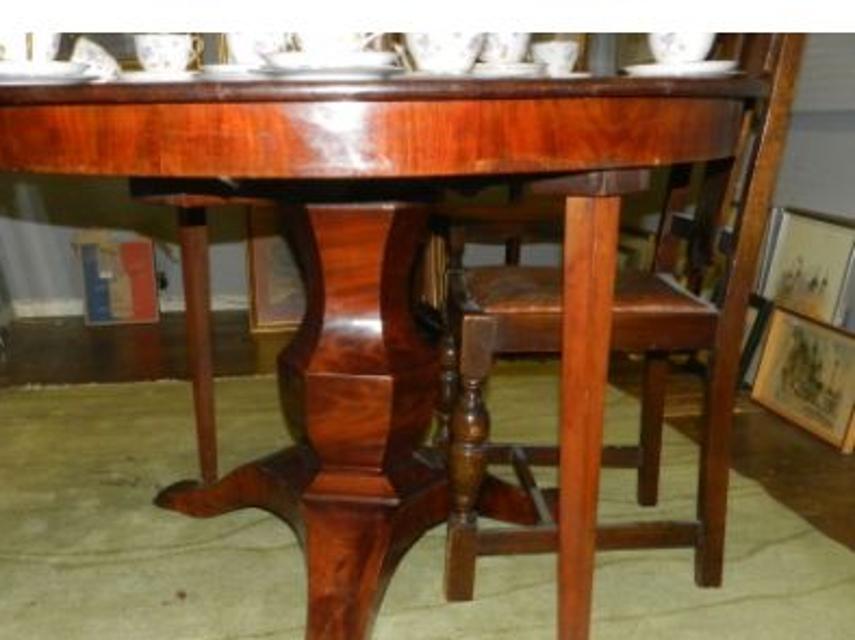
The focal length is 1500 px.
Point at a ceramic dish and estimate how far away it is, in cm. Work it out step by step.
Pixel: (330, 72)
Edges: (257, 74), (402, 72)
Apparent size = sqrt((402 - 257)^2 + (74 - 72)^2) = 145 px
True size ≈ 16.4 cm
Distance = focal length * true size / apparent size = 1500 * 16.4 / 145 = 169.7 cm
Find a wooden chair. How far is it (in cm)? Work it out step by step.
Pixel: (639, 328)
Edges: (469, 595), (801, 42)
Apparent size = sqrt((801 - 469)^2 + (595 - 42)^2) = 645 px
True size ≈ 91.4 cm
Distance = focal length * true size / apparent size = 1500 * 91.4 / 645 = 212.6 cm
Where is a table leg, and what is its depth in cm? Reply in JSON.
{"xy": [346, 439], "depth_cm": 220.3}
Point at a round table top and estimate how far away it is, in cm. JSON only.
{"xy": [348, 129], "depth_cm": 167.5}
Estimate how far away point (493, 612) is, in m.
2.233
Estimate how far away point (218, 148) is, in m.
1.694
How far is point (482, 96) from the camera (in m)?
1.678
